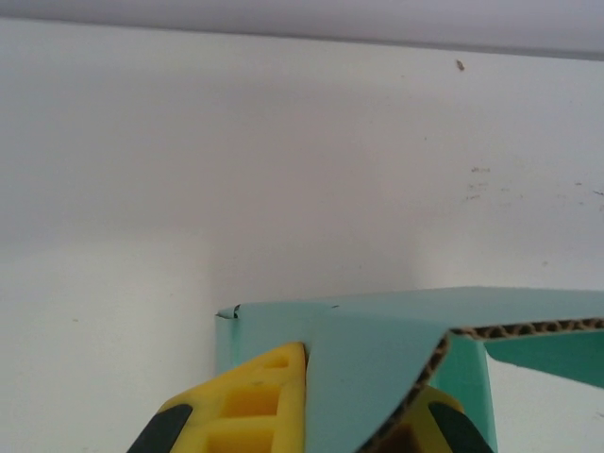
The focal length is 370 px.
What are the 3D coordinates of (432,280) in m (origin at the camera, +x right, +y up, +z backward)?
(0.102, -0.041, -0.281)

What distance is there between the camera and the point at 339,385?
0.069m

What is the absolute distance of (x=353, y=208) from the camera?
28.4 centimetres

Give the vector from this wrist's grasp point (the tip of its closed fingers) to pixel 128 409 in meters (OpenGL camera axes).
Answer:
(-0.095, -0.065, -0.108)

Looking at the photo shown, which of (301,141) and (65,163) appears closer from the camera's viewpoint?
(65,163)

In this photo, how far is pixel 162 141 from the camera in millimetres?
258

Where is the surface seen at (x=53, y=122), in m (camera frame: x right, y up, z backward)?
(-0.162, 0.069, -0.241)

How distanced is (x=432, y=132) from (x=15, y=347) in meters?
0.339

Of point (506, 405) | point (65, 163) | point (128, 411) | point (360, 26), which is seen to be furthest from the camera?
point (360, 26)

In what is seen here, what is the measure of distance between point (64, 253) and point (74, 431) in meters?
0.097

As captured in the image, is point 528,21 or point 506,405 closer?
point 506,405

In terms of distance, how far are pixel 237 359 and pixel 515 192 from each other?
28.5 centimetres

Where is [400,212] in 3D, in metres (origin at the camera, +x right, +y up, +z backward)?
(0.081, 0.011, -0.294)

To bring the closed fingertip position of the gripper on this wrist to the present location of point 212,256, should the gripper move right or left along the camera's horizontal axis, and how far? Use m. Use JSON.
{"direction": "left", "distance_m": 0.058}

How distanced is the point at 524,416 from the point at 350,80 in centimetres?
29.6

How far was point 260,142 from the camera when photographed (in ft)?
0.918

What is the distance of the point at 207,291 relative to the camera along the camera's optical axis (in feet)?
0.766

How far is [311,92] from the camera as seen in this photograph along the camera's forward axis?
0.308 m

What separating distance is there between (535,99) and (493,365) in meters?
0.282

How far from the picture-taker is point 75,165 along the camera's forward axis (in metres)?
0.236

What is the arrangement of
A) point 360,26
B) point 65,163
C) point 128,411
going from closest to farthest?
1. point 128,411
2. point 65,163
3. point 360,26

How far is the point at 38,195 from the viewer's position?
8.83 inches

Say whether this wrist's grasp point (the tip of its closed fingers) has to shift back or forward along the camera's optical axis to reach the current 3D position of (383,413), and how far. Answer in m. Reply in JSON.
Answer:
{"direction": "back", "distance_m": 0.034}

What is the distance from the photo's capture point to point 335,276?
261mm

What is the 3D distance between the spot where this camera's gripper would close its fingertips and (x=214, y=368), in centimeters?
14.6

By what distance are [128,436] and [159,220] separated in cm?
12.4

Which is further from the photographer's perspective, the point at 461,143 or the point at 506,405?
the point at 461,143
